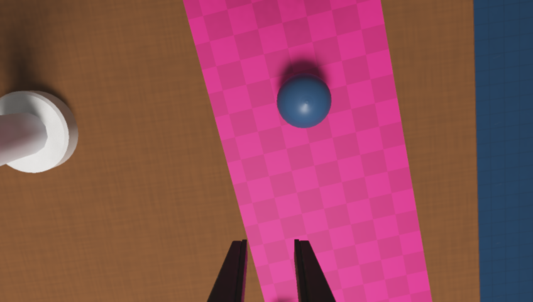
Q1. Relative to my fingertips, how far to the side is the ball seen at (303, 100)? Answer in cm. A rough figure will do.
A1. 3 centimetres right

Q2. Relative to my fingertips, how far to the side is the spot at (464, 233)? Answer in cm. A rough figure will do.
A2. 24 centimetres right

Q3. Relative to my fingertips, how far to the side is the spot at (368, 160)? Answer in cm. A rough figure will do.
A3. 11 centimetres right

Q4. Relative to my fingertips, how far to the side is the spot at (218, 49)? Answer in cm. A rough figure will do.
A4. 6 centimetres left

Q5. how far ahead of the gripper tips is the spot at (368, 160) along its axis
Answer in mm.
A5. 253 millimetres

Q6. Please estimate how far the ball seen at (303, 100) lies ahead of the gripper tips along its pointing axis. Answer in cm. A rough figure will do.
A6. 21 centimetres

